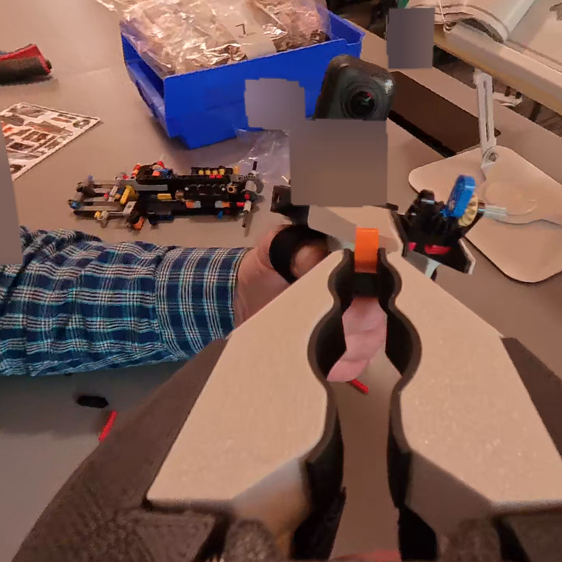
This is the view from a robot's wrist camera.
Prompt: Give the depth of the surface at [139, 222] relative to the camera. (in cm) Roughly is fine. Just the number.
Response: 53

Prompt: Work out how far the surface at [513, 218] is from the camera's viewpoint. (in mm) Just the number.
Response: 462

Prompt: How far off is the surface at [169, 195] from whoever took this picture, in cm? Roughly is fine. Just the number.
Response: 55

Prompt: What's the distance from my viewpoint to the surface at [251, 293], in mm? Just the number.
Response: 294

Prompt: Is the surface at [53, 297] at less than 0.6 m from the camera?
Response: Yes.

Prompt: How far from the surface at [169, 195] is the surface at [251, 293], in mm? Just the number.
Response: 299

